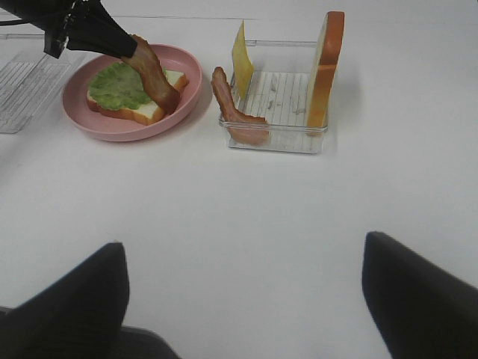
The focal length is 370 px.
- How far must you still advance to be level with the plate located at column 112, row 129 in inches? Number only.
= 16.1
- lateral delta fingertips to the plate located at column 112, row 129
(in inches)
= left by 6.6
